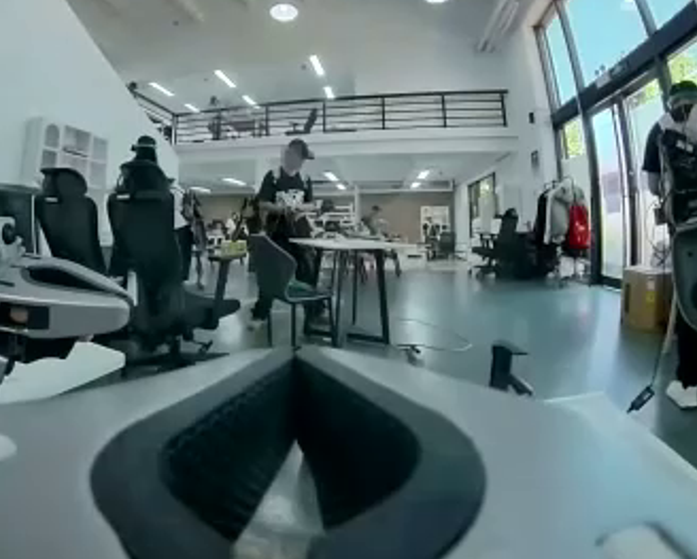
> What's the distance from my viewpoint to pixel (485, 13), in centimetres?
The depth is 503.7 centimetres.
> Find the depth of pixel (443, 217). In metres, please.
I'd estimate 7.162 metres.
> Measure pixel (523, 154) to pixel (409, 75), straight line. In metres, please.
Straight line: 2.757 metres.
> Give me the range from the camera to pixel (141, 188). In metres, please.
Pixel (141, 188) sits about 1.137 metres away.
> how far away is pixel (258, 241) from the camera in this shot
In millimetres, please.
It's about 1970 millimetres away.
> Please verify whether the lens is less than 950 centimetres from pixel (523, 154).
Yep
